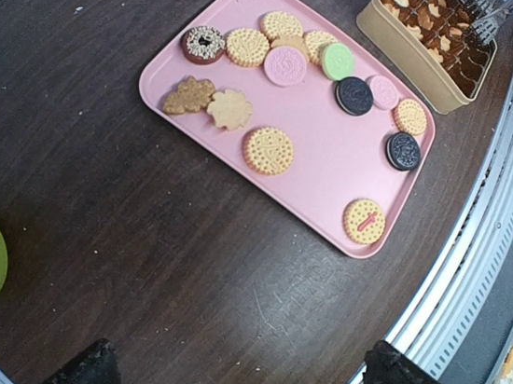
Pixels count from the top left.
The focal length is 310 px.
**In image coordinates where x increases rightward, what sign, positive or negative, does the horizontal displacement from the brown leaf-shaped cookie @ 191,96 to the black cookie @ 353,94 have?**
Positive.

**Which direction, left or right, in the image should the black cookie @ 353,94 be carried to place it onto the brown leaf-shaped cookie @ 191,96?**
Left.

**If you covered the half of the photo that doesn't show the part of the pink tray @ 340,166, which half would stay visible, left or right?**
Right.

